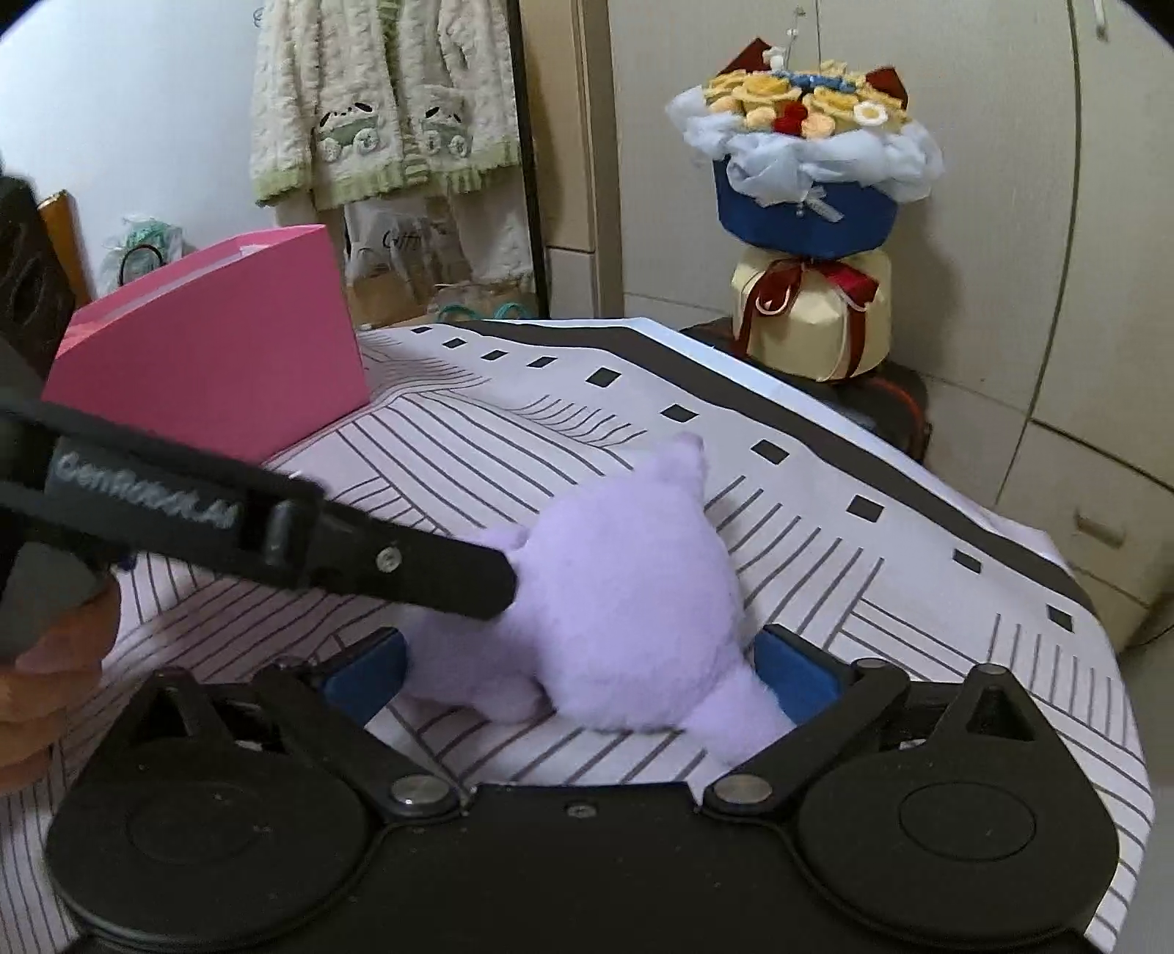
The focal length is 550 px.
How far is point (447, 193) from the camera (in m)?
0.928
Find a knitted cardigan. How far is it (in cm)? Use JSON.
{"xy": [328, 120], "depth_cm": 71.7}
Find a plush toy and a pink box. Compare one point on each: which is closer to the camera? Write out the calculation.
Plush toy: at (621, 624), depth ≈ 13.2 cm
Pink box: at (230, 349), depth ≈ 22.5 cm
Comparison: 13.2 < 22.5
Closer to the camera: plush toy
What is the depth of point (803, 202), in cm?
42.0
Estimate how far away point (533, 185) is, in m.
0.669
